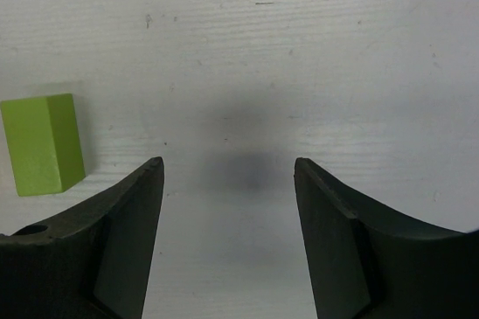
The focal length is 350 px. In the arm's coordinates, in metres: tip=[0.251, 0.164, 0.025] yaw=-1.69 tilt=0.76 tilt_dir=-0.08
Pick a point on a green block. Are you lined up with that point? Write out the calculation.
Green block: at (42, 144)
Where the gripper would land if lowered straight down: (234, 143)
Offset right in the picture: about -0.093 m
Offset up in the picture: about 0.004 m
Picture right, in the arm's axes = (cos(yaw), sin(yaw)) = (cos(-1.69), sin(-1.69)) = (-0.119, -0.993)
Picture up, in the arm's axes = (-sin(yaw), cos(yaw)) = (0.993, -0.119)
Move = offset right * picture right + offset up * picture up = -0.093 * (-0.119, -0.993) + 0.004 * (0.993, -0.119) = (0.015, 0.092) m
Goal = tip + move = (0.251, 0.164) + (0.015, 0.092) = (0.266, 0.256) m
Length of the move = sqrt(0.015^2 + 0.092^2) = 0.093 m
Lined up (within 0.02 m)? 0.093 >= 0.02, so no
